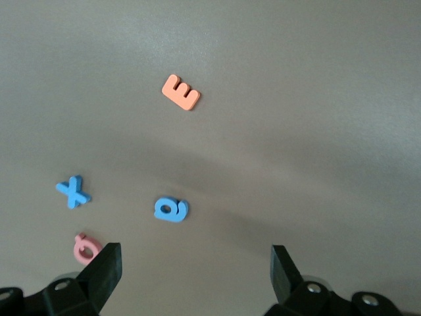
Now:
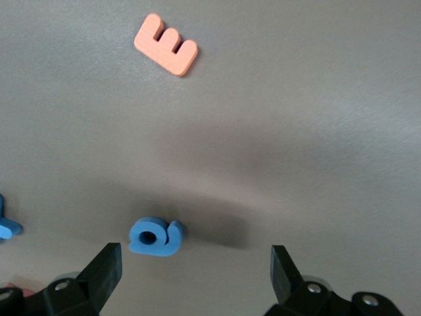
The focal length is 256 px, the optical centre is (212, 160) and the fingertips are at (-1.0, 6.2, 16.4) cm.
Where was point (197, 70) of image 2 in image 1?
[199, 107]
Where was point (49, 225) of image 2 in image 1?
[107, 197]
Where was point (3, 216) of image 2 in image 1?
[81, 189]
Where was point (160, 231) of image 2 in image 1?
[173, 205]
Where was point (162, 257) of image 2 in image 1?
[175, 222]
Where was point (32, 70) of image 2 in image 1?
[102, 102]
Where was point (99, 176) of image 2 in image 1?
[138, 168]
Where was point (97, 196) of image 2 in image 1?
[136, 181]
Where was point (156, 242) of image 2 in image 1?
[171, 212]
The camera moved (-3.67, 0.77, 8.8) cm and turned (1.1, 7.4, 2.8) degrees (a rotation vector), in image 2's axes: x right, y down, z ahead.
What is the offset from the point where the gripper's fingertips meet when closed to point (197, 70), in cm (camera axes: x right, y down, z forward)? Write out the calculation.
Match in image 1: (199, 107)
Lens distortion: small
Without the rotation = (199, 107) rotated by (-1.1, -7.4, -2.8) degrees = (163, 113)
Shift in y = 113 - 70 = 43 px
Pixels from centre = 113 - 160 = -47 px
Depth = (focal length × move down - pixels from centre × move ahead) / shift = (256 × 0.77 - (-47) × 8.8) / 43 = (197.12 - (-413.6)) / 43 = 610.72 / 43 = 14.2 cm
Right of the camera = (x - centre x) × depth / focal length = (197 - 212) × 14.2 / 256 = -0.8 cm
Down from the camera = (y - centre y) × depth / focal length = (70 - 160) × 14.2 / 256 = -5.0 cm
Offset = (right, down, depth) - fingertips = (-0.8, -5.0, 14.2) - (-1.0, 6.2, 16.4) = (0.2, -11.2, -2.2) cm
Would the fingertips close on that exact spot? no
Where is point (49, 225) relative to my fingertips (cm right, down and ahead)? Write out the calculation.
Match in image 1: (107, 197)
Lens distortion: small
Without the rotation = (107, 197) rotated by (-1.1, -7.4, -2.8) degrees = (68, 211)
Shift in x = 68 - 49 = 19 px
Pixels from centre = 68 - 212 = -144 px
Depth = (focal length × move right - pixels from centre × move ahead) / shift = (256 × (-3.67) - (-144) × 8.8) / 19 = (-939.52 - (-1267.2)) / 19 = 327.68 / 19 = 17.2 cm
Right of the camera = (x - centre x) × depth / focal length = (49 - 212) × 17.2 / 256 = -11.0 cm
Down from the camera = (y - centre y) × depth / focal length = (225 - 160) × 17.2 / 256 = 4.4 cm
Offset = (right, down, depth) - fingertips = (-11.0, 4.4, 17.2) - (-1.0, 6.2, 16.4) = (-10.0, -1.8, 0.8) cm
Would the fingertips close on that exact spot? no
